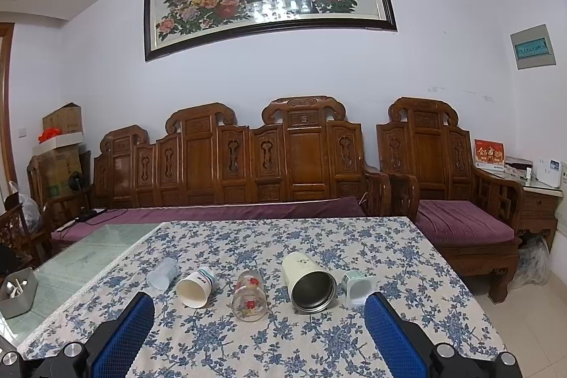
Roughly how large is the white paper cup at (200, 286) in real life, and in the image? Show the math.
Real size: about 9.0 cm
Edge pixels: (180, 300), (215, 278)
Size in pixels = sqrt((215 - 180)^2 + (300 - 278)^2) = 41 px
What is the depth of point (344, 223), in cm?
87.4
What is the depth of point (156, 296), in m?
0.566
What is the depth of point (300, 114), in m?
1.508
